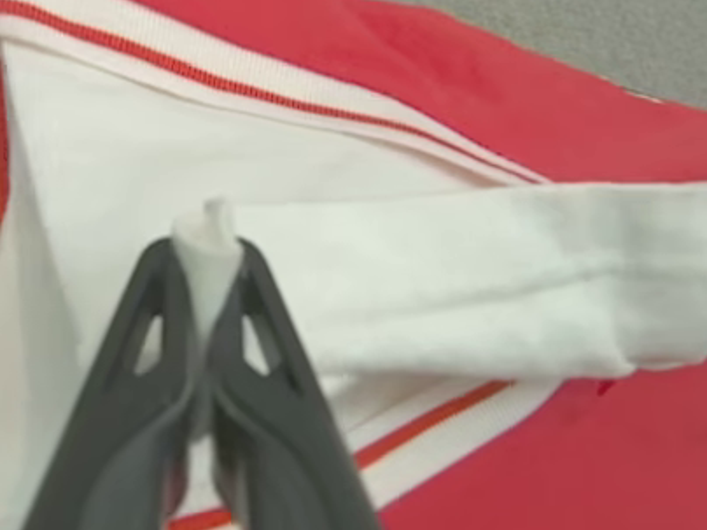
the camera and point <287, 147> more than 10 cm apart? yep
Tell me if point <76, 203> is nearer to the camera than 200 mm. yep
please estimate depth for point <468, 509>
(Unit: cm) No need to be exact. Point <468, 509> has a depth from the camera of 20 cm.
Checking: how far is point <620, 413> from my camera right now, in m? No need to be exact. The distance from the camera to point <620, 413> is 0.24 m.
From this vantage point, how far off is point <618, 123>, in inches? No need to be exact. Relative to the camera, point <618, 123> sits at a depth of 11 in.
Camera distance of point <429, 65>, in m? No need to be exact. Point <429, 65> appears at a camera distance of 0.23 m.
